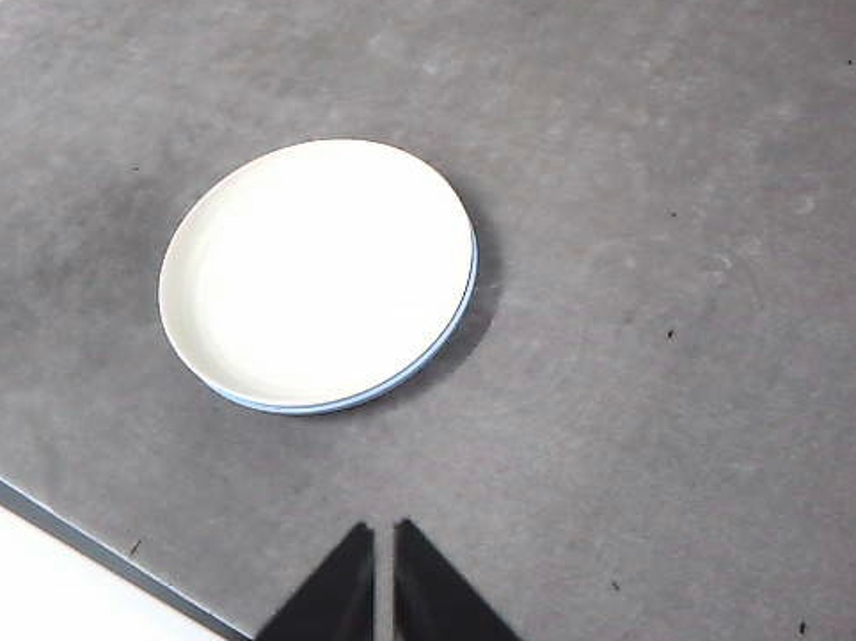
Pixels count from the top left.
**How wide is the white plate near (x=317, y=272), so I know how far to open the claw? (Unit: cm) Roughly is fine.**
20cm

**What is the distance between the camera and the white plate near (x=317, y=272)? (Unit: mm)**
527mm

